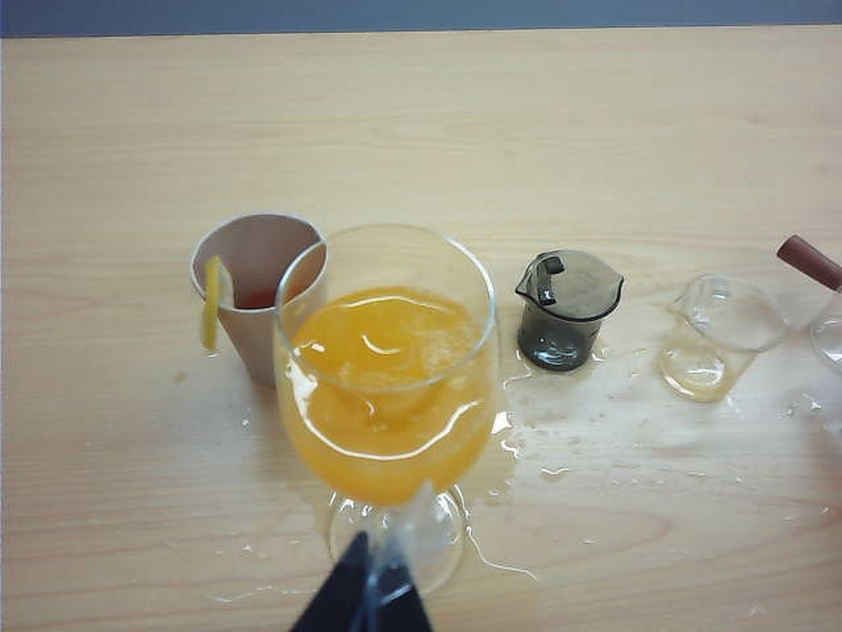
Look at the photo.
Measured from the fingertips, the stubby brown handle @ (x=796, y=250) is 42.3 centimetres away.
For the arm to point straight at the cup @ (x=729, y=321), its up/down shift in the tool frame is 13.2 centimetres down.
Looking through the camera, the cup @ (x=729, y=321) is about 43.0 centimetres away.
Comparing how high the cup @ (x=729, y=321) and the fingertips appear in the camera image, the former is higher.
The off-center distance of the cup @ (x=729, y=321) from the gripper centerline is 21.9 centimetres to the right.
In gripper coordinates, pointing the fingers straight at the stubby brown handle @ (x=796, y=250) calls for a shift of 25.9 centimetres to the right and 8.2 centimetres down.
